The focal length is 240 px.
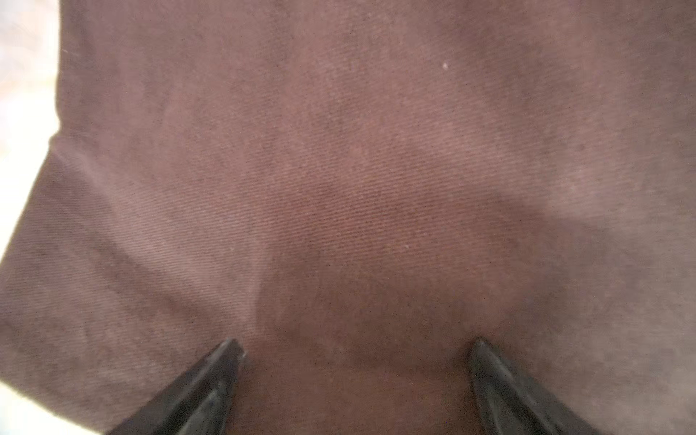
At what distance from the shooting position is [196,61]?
0.305 feet

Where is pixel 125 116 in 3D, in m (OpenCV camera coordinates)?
(-0.092, -0.037, 0.099)

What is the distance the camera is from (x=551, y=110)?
81 millimetres

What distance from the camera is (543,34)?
3.18 inches

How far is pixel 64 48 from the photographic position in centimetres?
9.6

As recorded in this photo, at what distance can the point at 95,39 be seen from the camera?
0.096m

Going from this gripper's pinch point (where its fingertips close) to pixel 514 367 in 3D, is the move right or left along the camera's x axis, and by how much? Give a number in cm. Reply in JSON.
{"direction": "right", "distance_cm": 5.0}

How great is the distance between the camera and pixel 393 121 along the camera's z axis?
3.42 inches

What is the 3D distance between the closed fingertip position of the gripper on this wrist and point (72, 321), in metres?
0.112

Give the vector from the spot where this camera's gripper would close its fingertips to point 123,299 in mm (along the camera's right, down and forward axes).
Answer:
(-91, -19, 1)

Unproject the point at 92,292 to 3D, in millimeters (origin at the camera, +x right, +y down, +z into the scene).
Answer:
(-103, 29, 97)

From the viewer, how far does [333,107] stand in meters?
0.089

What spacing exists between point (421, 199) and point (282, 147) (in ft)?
0.176

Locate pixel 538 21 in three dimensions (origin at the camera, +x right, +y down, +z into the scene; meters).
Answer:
(0.062, -0.060, 0.080)

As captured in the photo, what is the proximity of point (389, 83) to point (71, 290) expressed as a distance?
145 mm

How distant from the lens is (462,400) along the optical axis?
9.1 centimetres

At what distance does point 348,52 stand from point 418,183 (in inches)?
1.96

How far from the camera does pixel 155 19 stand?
0.304 ft

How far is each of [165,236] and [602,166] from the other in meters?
0.158

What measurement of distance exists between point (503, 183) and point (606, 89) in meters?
0.043
